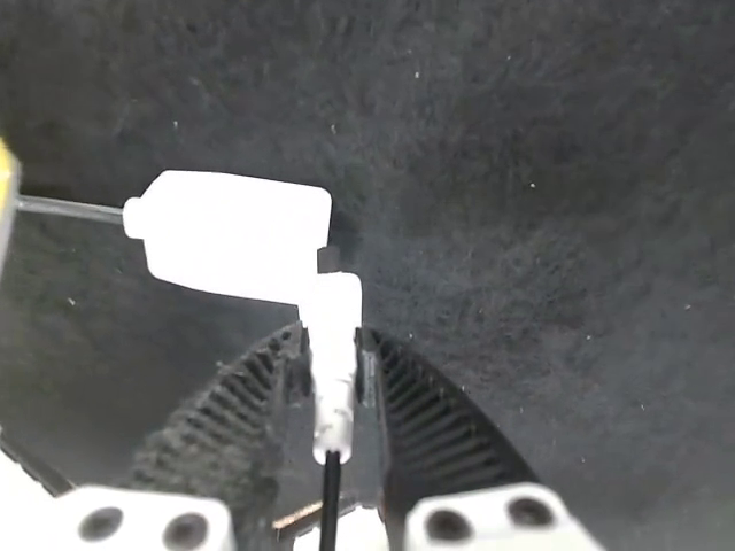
Please compare the spot at pixel (680, 506) and the spot at pixel (678, 136) and say which is nearer to the camera. The spot at pixel (678, 136)
Seen from the camera, which is farther off, the spot at pixel (650, 78) or the spot at pixel (408, 336)? The spot at pixel (408, 336)
What's the depth of the spot at pixel (485, 33) in this frame in cm? 12.3 centimeters
The spot at pixel (160, 150) is less than 10 centimeters from camera, true? Reply YES or NO. NO
